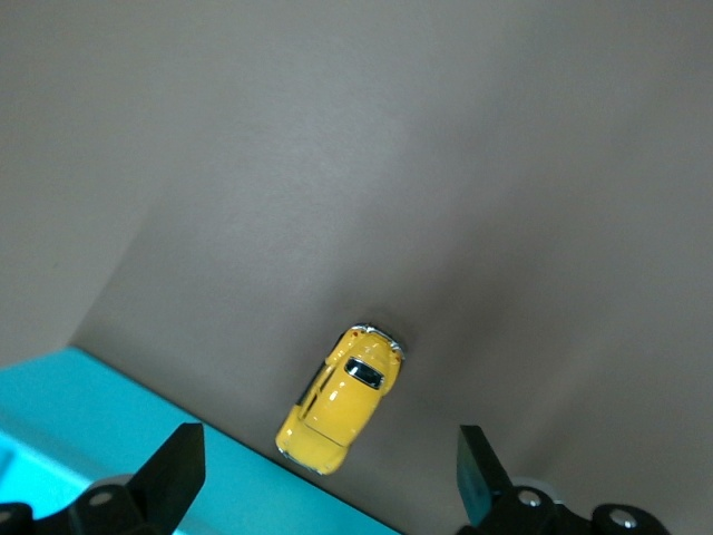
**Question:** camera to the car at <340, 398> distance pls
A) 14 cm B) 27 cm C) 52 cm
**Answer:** B

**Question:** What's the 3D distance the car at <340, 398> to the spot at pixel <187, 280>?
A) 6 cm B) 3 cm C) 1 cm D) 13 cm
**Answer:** D

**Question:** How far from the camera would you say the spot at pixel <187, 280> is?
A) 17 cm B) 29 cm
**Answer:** B

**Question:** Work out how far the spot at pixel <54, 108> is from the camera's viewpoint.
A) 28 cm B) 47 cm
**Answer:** A

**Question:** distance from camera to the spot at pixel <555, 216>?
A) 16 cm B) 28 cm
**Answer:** B

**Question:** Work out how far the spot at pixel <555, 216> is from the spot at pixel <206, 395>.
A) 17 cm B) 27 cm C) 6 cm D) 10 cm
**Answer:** B

